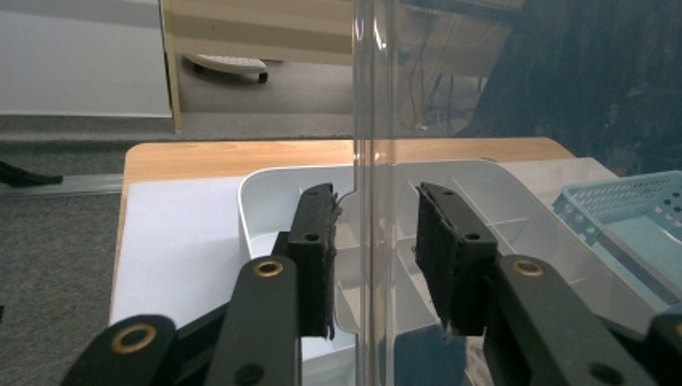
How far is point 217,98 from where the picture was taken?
165.3 cm

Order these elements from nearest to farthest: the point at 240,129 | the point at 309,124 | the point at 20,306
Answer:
1. the point at 20,306
2. the point at 240,129
3. the point at 309,124

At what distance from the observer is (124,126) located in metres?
1.321

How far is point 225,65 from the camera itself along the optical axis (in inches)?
68.10

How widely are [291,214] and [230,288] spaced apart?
0.289ft

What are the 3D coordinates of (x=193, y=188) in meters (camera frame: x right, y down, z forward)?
(-0.158, -0.004, 0.374)

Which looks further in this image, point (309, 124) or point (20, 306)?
point (309, 124)

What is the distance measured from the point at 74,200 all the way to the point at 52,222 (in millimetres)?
97

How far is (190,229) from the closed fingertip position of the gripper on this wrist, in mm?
272

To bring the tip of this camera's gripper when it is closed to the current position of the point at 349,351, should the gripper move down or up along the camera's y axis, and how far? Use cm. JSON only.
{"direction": "down", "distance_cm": 9.6}

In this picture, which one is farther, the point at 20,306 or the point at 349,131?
the point at 349,131

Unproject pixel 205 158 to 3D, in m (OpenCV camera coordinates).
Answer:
(-0.172, -0.043, 0.443)

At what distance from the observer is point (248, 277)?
6.7cm

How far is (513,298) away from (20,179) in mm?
1387

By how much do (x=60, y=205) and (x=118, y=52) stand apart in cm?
52.4

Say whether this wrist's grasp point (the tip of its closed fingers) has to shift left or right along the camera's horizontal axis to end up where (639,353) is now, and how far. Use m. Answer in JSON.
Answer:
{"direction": "right", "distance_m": 0.041}

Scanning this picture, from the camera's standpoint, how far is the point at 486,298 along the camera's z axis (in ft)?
0.246

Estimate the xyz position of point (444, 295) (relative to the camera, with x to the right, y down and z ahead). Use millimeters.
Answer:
(25, 24, 82)

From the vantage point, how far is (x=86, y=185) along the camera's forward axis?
3.637ft

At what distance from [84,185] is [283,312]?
1.327 metres

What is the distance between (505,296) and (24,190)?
55.29 inches

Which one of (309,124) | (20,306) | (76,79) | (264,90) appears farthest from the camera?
(264,90)

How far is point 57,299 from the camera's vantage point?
849 millimetres

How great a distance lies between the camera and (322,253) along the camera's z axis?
7.6 centimetres

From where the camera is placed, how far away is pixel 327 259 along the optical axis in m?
0.082

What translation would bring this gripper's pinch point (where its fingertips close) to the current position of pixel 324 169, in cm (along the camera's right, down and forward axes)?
(-2.6, -2.8, 21.4)
